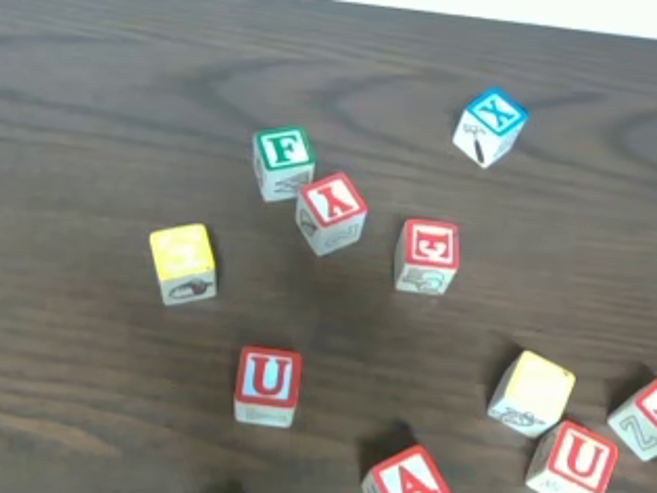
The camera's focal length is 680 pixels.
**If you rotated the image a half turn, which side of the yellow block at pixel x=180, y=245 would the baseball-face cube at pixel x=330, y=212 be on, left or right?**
Left

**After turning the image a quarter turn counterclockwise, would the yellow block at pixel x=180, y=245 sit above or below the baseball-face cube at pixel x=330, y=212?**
Below

